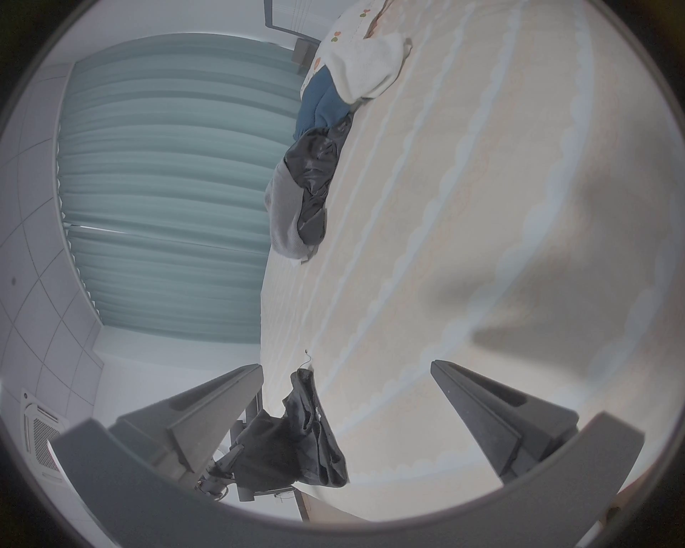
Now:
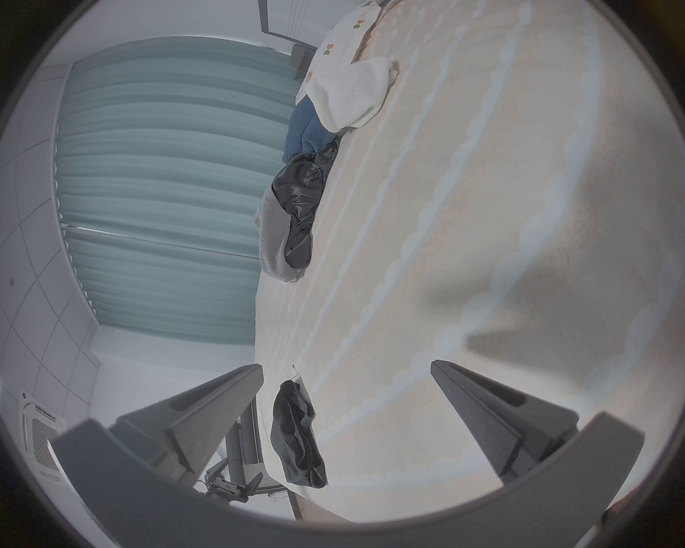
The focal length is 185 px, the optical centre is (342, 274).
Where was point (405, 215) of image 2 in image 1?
[439, 154]
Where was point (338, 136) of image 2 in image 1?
[352, 110]
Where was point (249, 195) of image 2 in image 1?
[255, 189]
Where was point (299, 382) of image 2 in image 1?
[311, 370]
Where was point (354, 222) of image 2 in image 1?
[378, 179]
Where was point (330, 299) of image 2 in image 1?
[352, 265]
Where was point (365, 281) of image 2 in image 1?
[397, 231]
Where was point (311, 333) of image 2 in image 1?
[328, 309]
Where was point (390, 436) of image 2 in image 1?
[445, 409]
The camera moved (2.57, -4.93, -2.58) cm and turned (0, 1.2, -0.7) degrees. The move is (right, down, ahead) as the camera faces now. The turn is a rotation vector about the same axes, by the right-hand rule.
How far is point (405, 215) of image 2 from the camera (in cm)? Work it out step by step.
Match in image 1: (439, 154)
Lens distortion: too large to triangulate
Estimated depth ≈ 16.0 cm
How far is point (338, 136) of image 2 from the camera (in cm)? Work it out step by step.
Match in image 1: (352, 110)
Lens distortion: too large to triangulate
Estimated depth ≈ 32.8 cm
